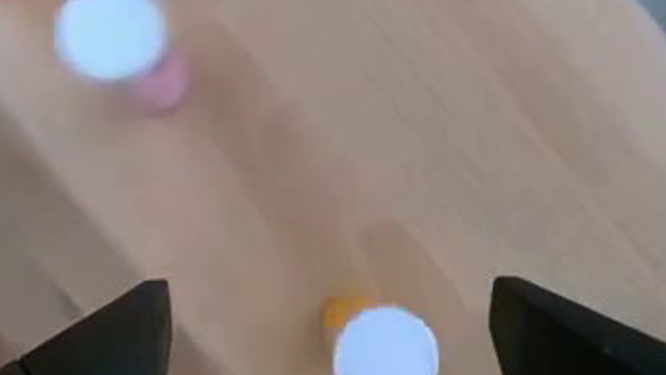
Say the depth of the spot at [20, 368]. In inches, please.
About 3 inches.
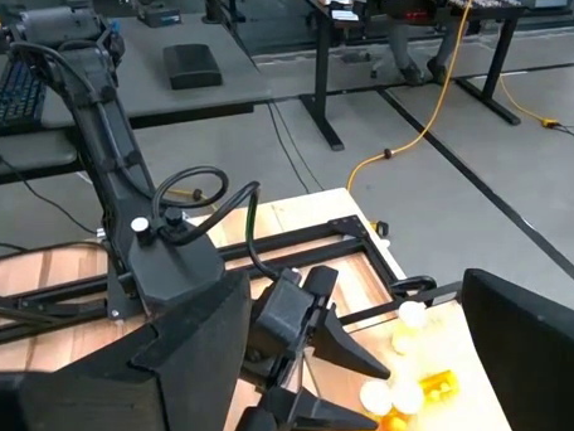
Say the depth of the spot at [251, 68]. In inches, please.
About 39 inches.
